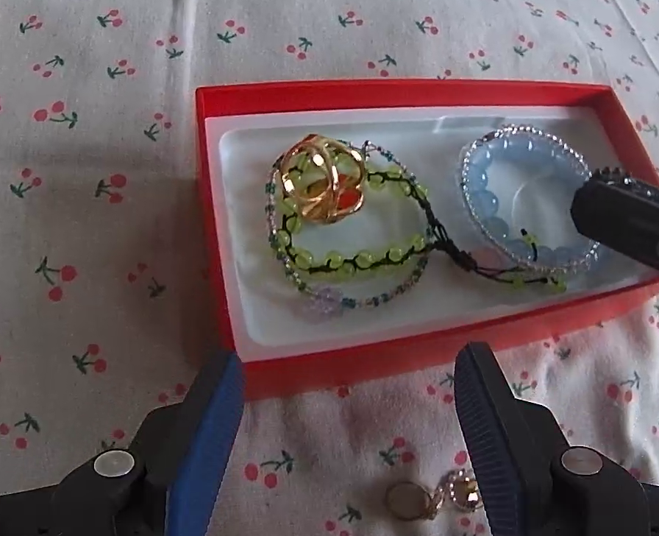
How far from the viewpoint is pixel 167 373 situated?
0.18 metres

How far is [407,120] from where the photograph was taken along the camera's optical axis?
0.20 metres

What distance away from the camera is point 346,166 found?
0.18 metres

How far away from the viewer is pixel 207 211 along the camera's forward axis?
0.15 meters

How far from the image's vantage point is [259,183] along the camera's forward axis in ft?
0.56

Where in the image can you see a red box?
[427, 353]

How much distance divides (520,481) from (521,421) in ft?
0.06

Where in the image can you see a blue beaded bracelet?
(501, 185)

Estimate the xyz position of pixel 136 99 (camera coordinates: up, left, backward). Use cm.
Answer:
(6.9, 8.2, -20.9)

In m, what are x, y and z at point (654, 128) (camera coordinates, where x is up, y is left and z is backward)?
(0.081, -0.199, -0.279)

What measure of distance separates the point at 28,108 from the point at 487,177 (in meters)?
0.19

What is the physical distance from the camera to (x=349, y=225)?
0.580ft

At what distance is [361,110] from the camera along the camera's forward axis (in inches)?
7.50

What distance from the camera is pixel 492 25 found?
265mm

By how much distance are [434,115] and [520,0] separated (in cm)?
15.7

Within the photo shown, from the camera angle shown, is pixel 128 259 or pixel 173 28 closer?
pixel 128 259

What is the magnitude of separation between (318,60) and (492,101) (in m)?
0.09

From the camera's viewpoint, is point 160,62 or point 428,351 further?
point 160,62
